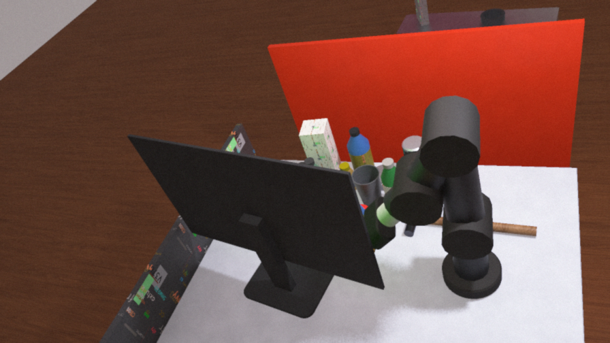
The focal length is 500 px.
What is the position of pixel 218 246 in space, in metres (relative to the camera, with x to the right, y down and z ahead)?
(-0.263, 0.228, 1.500)

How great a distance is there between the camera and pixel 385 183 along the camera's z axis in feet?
4.371

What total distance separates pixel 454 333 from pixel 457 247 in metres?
0.210

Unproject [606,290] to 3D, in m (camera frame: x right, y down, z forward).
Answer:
(1.082, 0.427, 1.781)

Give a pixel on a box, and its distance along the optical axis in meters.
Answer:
(320, 143), 1.446 meters

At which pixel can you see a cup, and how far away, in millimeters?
(366, 177), 1442 millimeters

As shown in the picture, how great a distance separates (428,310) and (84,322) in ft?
6.022

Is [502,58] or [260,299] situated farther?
[502,58]

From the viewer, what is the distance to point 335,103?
1902mm

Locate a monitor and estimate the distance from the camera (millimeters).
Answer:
[270, 218], 1119 millimeters

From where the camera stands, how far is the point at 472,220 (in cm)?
100.8

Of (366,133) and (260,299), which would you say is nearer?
(260,299)

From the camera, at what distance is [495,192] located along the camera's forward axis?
1.356 meters

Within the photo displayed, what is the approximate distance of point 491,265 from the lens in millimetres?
1162

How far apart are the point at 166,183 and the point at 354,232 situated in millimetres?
528

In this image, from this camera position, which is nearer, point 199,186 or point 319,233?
point 319,233

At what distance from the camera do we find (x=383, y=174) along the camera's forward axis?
132.8cm

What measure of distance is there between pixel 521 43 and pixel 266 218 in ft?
3.156

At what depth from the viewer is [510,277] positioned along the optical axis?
3.822 ft

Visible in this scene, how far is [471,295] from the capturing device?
1139 millimetres

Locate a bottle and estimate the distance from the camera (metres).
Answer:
(359,149), 1.448 metres
